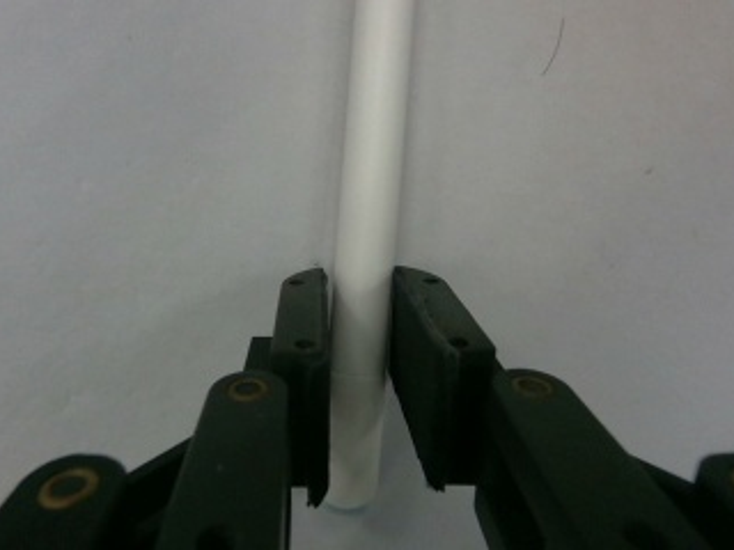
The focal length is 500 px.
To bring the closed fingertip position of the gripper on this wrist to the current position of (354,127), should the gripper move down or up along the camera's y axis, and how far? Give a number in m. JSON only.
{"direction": "up", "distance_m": 0.040}

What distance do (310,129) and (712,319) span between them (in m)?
0.100

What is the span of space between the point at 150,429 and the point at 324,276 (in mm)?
51

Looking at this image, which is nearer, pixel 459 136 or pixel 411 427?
pixel 411 427

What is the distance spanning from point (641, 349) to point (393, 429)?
0.060m

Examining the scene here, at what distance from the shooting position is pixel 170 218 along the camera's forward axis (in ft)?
0.350

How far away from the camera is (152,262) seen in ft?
0.347

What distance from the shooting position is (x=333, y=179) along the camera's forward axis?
112 mm

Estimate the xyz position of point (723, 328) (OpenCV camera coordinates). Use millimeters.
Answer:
(80, 12, 120)

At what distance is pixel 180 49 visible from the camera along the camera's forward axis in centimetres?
10.9

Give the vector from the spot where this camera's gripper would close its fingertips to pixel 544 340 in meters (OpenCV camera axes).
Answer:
(0.041, 0.007, 0.001)

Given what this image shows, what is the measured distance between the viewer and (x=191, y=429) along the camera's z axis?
0.105 metres

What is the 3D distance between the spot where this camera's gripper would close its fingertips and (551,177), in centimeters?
5.3

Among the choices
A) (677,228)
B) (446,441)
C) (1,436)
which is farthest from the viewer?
(677,228)

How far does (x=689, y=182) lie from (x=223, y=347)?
112mm

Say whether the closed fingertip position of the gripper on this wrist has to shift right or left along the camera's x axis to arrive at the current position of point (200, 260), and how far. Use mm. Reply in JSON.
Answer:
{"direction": "left", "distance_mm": 35}

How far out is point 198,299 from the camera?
0.106 meters

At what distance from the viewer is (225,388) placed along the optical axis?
0.209 feet

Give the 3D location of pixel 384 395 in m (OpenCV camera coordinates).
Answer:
(0.003, 0.023, 0.095)

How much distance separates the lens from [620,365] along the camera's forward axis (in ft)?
0.383

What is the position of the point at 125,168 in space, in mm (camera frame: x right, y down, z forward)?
(-54, -24, 106)

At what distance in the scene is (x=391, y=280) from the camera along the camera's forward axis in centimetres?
9.5

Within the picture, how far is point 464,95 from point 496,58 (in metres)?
0.012

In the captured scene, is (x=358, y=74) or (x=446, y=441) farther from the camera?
(x=358, y=74)

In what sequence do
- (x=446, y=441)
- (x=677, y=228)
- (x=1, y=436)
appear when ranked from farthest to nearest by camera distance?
(x=677, y=228) → (x=1, y=436) → (x=446, y=441)

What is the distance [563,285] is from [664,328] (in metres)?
0.025

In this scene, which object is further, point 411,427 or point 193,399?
point 193,399
